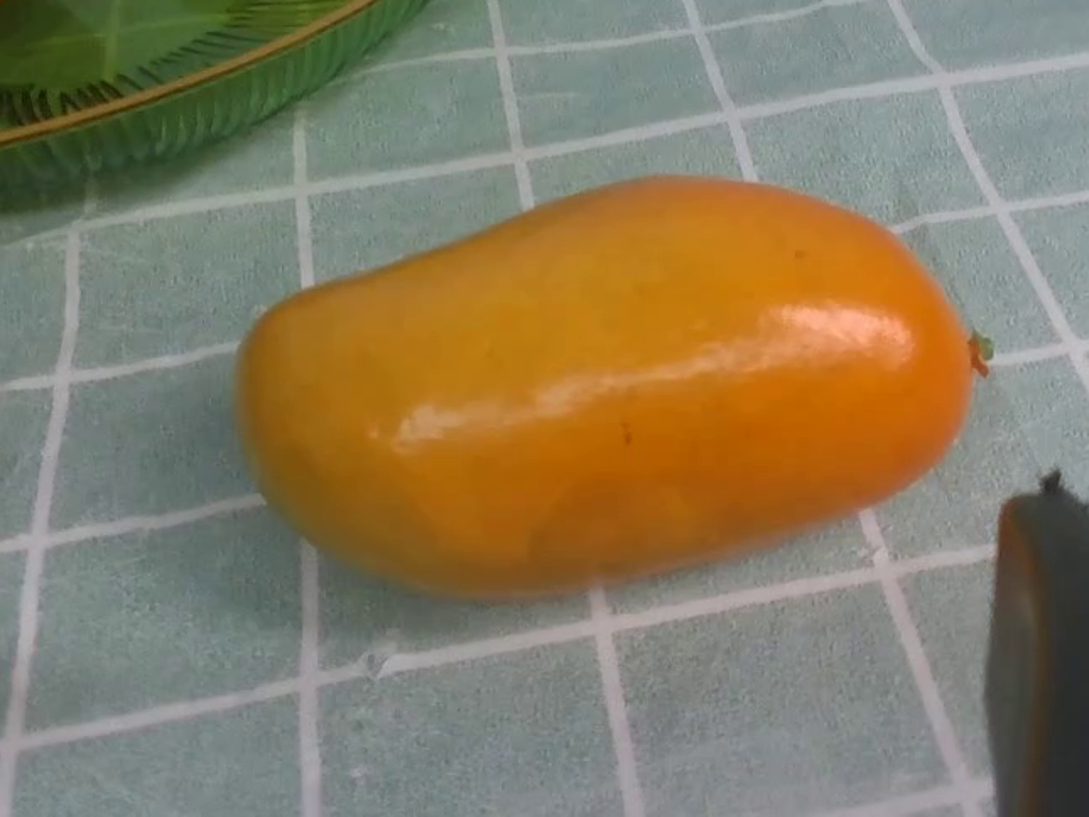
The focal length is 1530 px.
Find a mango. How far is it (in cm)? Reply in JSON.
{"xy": [559, 409], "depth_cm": 22.6}
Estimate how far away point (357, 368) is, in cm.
23.2
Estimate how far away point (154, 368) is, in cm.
30.2
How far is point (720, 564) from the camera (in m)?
0.26
